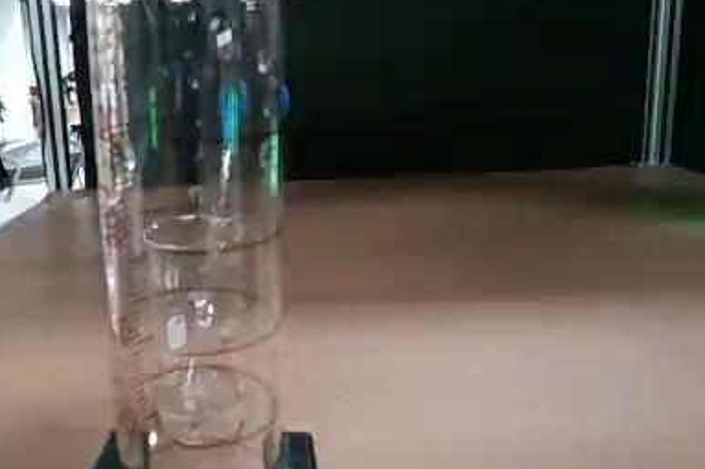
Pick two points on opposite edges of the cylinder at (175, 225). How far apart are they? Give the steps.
Physical size ≈ 3.0 cm
Edge pixels: (102, 226), (278, 225)
Apparent size = √((278 - 102)² + (226 - 225)²) = 176 px
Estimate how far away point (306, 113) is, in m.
1.418
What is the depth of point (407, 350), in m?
0.536
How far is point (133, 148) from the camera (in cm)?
11.6
